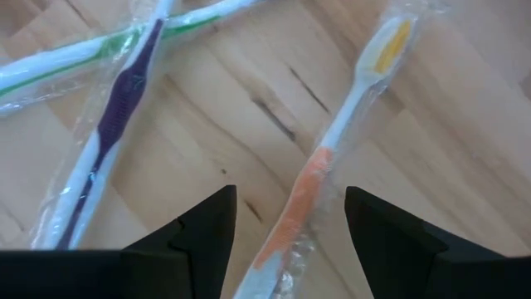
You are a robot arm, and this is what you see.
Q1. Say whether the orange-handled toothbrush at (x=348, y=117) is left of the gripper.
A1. nope

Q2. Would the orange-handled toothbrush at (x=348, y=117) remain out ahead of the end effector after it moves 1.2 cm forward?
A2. yep

